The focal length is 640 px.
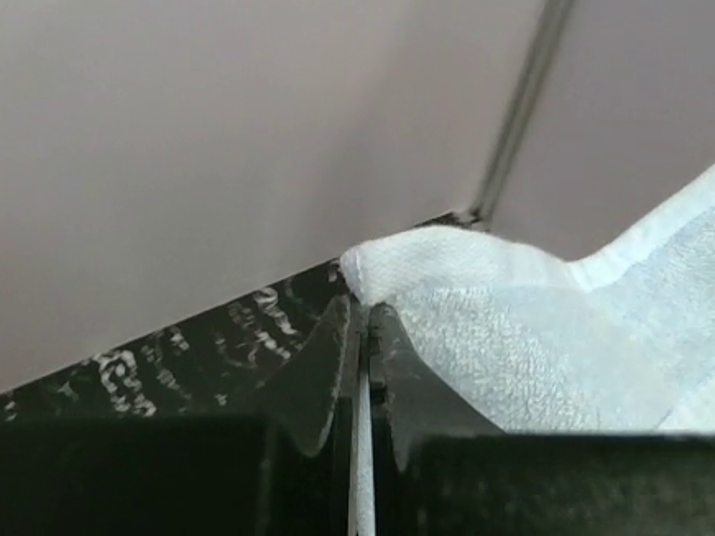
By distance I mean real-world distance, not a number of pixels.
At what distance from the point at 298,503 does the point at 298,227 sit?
0.824 m

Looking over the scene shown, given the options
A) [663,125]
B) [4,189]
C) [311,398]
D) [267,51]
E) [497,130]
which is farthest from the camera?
[497,130]

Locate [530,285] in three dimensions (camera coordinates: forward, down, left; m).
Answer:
(0.176, 0.005, -0.048)

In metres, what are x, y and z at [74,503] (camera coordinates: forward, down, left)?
(0.033, 0.012, 0.014)

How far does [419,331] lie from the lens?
0.497ft

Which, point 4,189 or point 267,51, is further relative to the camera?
point 267,51

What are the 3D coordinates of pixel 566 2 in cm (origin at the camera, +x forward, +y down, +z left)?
(85.0, -36.3, -28.6)

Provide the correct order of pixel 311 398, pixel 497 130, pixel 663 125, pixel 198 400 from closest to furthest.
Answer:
pixel 311 398 < pixel 198 400 < pixel 663 125 < pixel 497 130

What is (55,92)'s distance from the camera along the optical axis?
0.537m

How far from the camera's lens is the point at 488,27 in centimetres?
82.4

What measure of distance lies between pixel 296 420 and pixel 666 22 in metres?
0.855

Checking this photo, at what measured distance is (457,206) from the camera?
1.098m

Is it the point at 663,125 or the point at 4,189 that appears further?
the point at 663,125

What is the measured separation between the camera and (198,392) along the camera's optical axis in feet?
2.538

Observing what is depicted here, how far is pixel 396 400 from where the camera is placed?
0.088 meters

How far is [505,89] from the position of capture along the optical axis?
0.948 meters

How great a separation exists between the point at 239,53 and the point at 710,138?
0.583m

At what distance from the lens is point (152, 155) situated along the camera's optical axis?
0.641 meters

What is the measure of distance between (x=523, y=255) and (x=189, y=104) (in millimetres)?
520

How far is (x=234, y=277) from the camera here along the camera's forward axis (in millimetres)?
852

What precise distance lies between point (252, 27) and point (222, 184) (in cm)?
18.9

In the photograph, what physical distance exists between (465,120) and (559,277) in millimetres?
786

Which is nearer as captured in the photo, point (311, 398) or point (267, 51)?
point (311, 398)
